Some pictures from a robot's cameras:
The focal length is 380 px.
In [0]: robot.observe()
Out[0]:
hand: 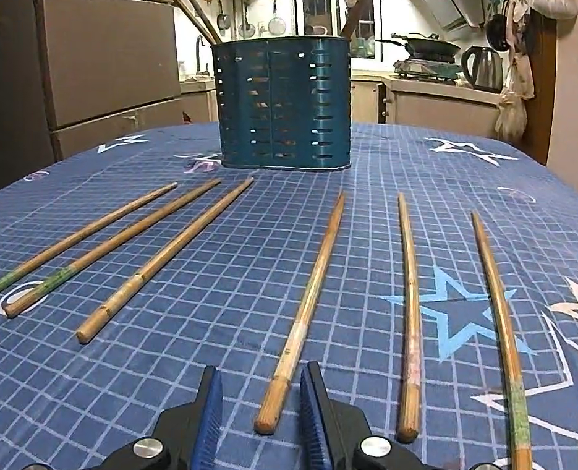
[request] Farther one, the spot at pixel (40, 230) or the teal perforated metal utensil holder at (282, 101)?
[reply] the teal perforated metal utensil holder at (282, 101)
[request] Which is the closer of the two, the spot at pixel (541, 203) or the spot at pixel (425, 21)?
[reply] the spot at pixel (541, 203)
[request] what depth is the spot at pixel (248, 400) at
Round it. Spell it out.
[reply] twelve centimetres
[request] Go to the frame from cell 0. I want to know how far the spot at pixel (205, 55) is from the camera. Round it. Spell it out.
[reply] two hundred forty-nine centimetres
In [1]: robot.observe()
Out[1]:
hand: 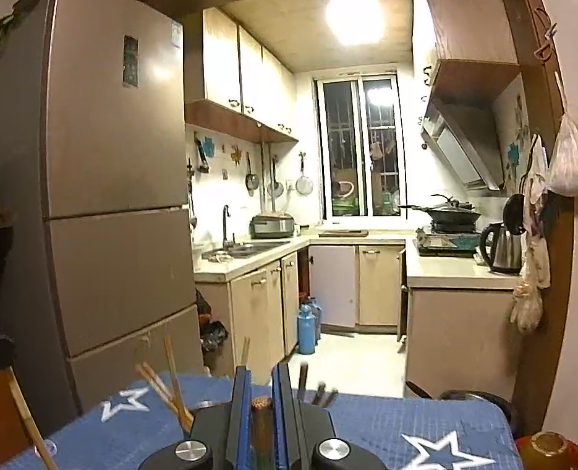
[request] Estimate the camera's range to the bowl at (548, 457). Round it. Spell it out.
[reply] eighty-five centimetres
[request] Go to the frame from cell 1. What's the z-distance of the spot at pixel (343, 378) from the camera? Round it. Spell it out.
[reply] two hundred twenty-six centimetres
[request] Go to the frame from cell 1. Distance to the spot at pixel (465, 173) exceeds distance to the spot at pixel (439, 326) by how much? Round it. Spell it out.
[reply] eighty-five centimetres
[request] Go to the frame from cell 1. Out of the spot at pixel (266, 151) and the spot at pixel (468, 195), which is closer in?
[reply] the spot at pixel (468, 195)
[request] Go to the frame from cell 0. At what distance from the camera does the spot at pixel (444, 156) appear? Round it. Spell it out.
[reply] forty-seven centimetres
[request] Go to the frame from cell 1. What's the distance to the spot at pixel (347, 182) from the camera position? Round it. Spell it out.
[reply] three hundred fifty-five centimetres
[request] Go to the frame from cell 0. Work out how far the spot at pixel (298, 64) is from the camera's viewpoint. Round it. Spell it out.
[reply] thirty-five centimetres
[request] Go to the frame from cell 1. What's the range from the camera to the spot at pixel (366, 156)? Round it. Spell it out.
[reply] three hundred forty-six centimetres
